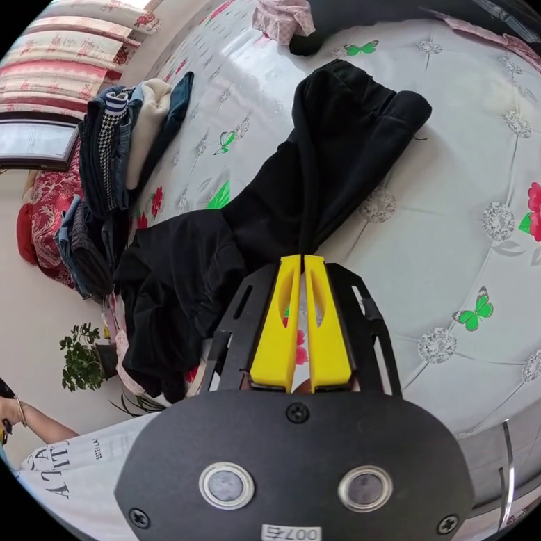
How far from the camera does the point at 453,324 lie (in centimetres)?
16.0

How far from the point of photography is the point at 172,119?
1.674 feet

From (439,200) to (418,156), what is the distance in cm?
6.5

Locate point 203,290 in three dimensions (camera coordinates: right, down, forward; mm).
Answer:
(-135, 40, 381)

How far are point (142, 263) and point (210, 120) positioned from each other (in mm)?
494

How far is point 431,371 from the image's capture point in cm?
17.2

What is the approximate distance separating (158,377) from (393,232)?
2.355 feet

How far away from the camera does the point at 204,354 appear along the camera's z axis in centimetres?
47.7

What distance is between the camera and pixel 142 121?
49.6cm

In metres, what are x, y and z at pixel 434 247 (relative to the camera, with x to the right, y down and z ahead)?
(0.190, -0.026, 0.175)

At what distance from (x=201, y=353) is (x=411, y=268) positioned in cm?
51.7

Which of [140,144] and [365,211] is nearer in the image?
[365,211]

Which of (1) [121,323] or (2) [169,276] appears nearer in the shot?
(2) [169,276]

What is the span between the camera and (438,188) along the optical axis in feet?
0.541

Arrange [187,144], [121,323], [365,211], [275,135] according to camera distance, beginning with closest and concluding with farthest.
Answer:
[365,211] → [275,135] → [187,144] → [121,323]

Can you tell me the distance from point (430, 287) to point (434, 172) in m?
0.142

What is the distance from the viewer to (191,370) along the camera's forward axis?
536 mm

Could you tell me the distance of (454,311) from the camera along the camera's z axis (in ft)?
0.527

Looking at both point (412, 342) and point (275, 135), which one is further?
point (275, 135)

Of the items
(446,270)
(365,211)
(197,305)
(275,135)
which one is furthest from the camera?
(197,305)

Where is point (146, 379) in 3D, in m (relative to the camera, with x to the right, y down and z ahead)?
(-0.442, 0.379, 0.555)

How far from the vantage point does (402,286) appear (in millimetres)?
200

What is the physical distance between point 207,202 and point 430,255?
440 millimetres
